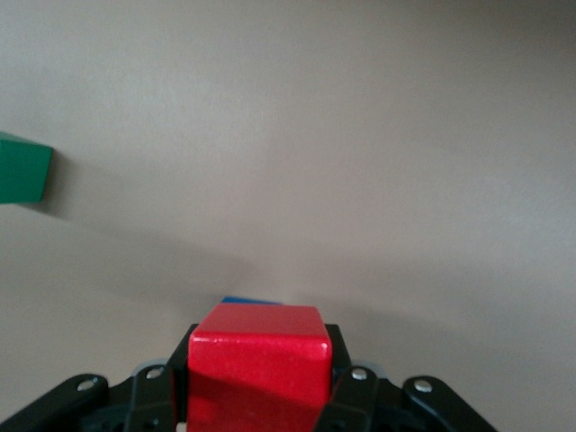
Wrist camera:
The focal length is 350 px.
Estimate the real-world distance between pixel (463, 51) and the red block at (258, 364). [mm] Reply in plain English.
A string stretched from pixel (463, 51) to the red block at (258, 364) would measure 264 millimetres.
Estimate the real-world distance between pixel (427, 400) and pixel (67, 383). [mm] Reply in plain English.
A string stretched from pixel (427, 400) to pixel (67, 383) would measure 109 millimetres.
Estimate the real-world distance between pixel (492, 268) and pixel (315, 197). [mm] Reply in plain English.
A string stretched from pixel (492, 268) to pixel (315, 197) would measure 149 millimetres.
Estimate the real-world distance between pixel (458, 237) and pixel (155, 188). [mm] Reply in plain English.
A string stretched from pixel (458, 237) to pixel (155, 188) would measure 247 millimetres.
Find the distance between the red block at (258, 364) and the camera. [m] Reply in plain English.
The red block at (258, 364) has a depth from the camera of 0.123 metres.
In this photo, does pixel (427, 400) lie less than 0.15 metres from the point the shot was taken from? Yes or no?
Yes.
